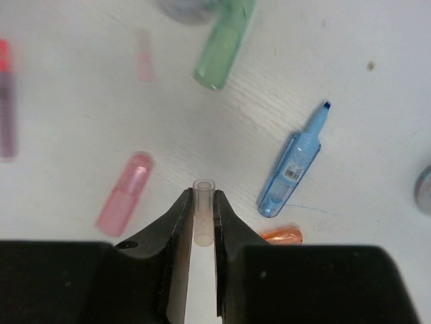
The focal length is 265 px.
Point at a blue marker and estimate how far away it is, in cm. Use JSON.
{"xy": [291, 169], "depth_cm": 23.5}
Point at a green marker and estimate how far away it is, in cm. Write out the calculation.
Position in the image: (223, 48)
Endpoints: (210, 35), (239, 46)
Size in the image = sqrt((239 - 210)^2 + (46 - 35)^2) = 31 px
True size ≈ 2.5 cm
Depth = focal length * true size / size in the image = 265 * 2.5 / 31 = 21.4 cm
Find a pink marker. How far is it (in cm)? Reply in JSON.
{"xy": [124, 194], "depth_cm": 24.4}
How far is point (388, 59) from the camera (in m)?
0.23
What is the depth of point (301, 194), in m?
0.26
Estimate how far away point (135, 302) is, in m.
0.05
